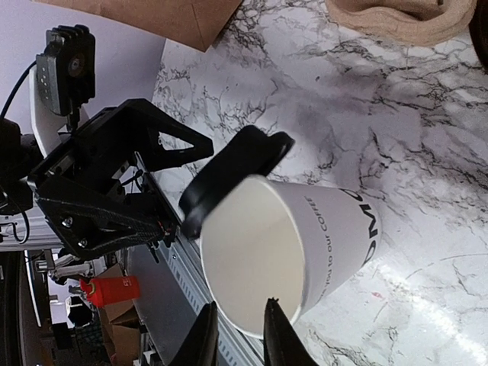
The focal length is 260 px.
Seen from the wrist camera, the cup seen at (x=285, y=242) is offset from the fingertips by 3.3 cm to the right.
Seen from the wrist camera, the brown paper bag seen at (x=192, y=23) is offset from the fingertips by 6.0 cm to the left.
Seen from the wrist camera, the black lid seen at (x=253, y=152) is offset from the fingertips by 0.8 cm to the right.
In the wrist camera frame, the gripper points at the brown paper bag seen at (x=192, y=23) by going up.
The forward distance from the fingertips along the gripper's pointing direction to the brown paper bag seen at (x=192, y=23) is 30.5 cm.
In the wrist camera image, the vertical offset of the black lid seen at (x=253, y=152) from the gripper's pointing line is 3.9 cm up.
